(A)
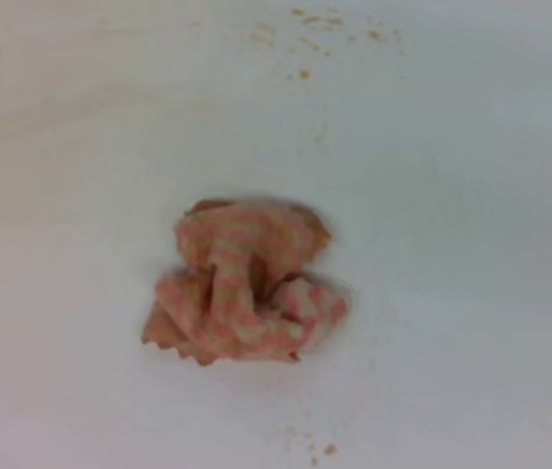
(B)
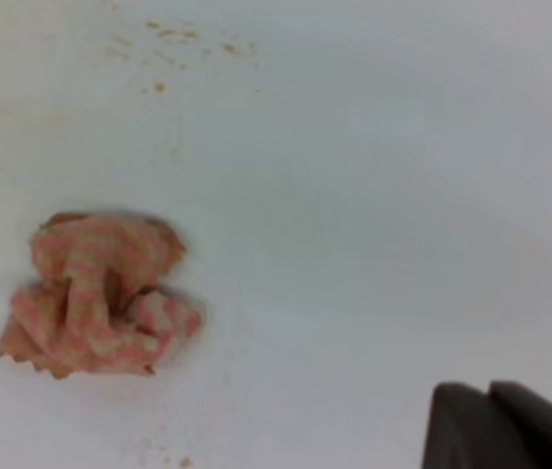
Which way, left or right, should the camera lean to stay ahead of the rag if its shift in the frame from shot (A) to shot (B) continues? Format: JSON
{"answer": "left"}
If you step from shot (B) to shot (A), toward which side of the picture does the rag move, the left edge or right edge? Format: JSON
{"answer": "right edge"}
